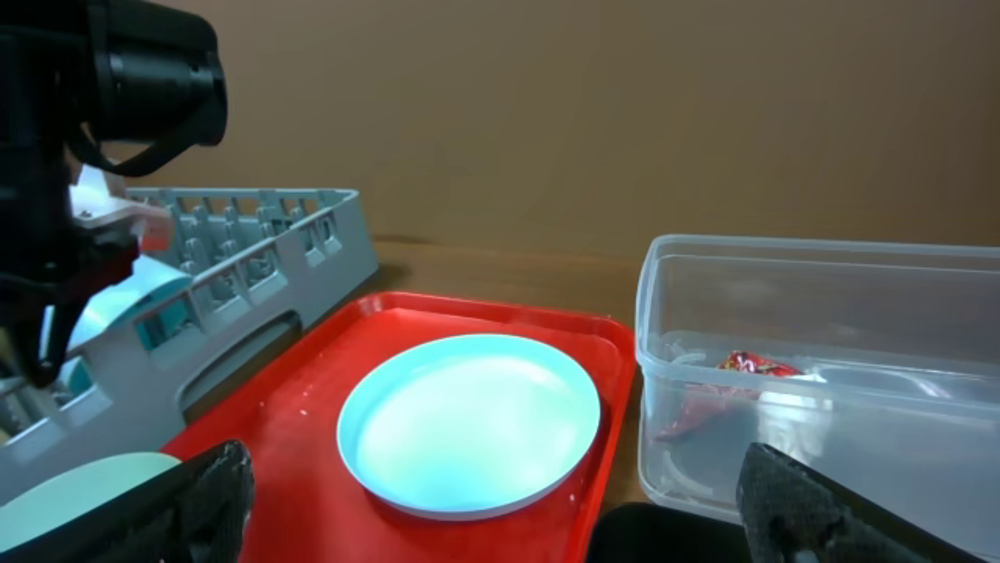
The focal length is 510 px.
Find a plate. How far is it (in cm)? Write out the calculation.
Location: (471, 416)
Edges: (338, 427), (597, 427)
Span in pixels = 597 - 338 = 259 px
Real span ~ 18.0 cm
Depth = focal length * real span / span in pixels = 510 * 18.0 / 259 = 35.4 cm
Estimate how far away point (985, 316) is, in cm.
34.3
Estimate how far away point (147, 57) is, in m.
0.244
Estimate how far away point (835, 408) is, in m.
0.227
